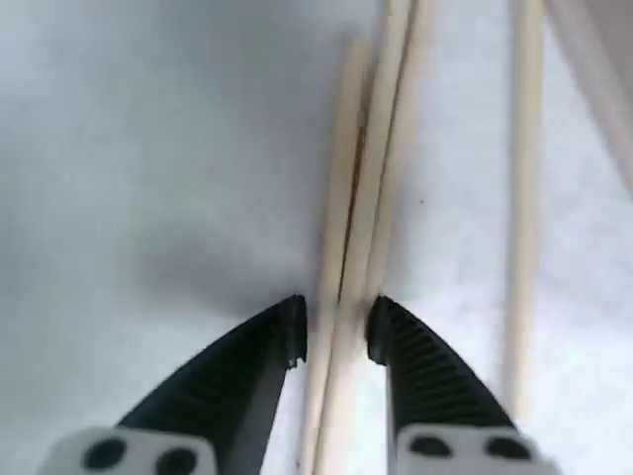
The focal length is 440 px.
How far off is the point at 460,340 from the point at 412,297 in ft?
0.08

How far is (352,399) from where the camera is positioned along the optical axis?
0.515ft

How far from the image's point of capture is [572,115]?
14.2cm

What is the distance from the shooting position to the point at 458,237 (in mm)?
151

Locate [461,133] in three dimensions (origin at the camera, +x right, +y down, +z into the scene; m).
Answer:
(0.043, -0.034, 0.144)

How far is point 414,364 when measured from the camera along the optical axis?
0.340ft

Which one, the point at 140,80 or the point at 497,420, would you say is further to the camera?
the point at 140,80

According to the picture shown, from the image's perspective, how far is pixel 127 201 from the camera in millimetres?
140

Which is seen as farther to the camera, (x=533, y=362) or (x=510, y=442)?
(x=533, y=362)

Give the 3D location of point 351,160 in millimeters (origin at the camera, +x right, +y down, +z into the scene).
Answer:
(8, -24, 141)

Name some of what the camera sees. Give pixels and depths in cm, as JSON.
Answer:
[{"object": "single wooden chopstick", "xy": [524, 177], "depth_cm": 14.6}]

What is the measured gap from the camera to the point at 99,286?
5.71 inches

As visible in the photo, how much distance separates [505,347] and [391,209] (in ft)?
0.22

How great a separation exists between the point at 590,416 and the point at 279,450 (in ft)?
0.38

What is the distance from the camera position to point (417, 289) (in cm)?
15.4

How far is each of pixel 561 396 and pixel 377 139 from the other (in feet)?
0.38

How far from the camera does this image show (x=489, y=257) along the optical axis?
152 mm

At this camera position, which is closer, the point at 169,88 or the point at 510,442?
the point at 510,442
